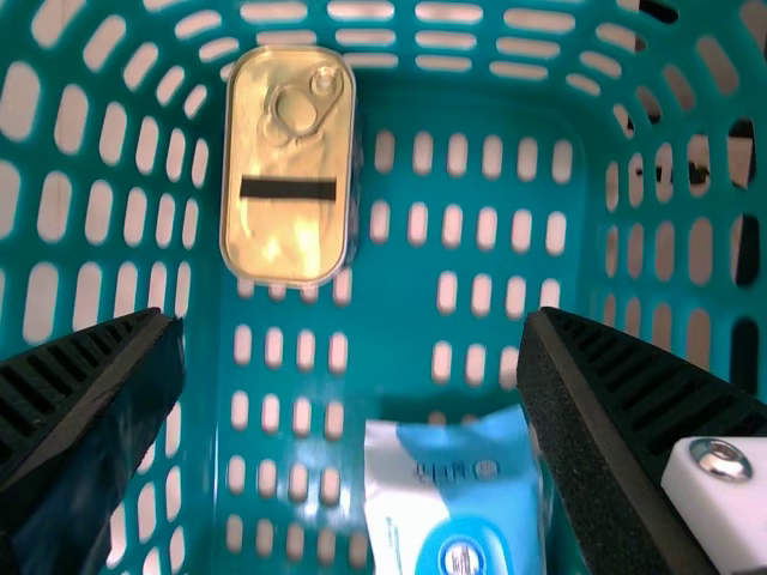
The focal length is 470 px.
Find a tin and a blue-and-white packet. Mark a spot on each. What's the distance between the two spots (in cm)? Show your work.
Tin: at (289, 167), depth ≈ 20.2 cm
Blue-and-white packet: at (456, 496), depth ≈ 20.6 cm
Difference in the image plane ≈ 16.2 cm
Depth difference = 20.6 - 20.2 = 0.4 cm
Straight-line distance = sqrt(difference in the image plane^2 + depth difference^2) = sqrt(16.2^2 + 0.4^2) = 16.2 cm
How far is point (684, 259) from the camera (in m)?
0.17
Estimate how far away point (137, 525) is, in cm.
20.8
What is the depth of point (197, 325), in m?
0.24
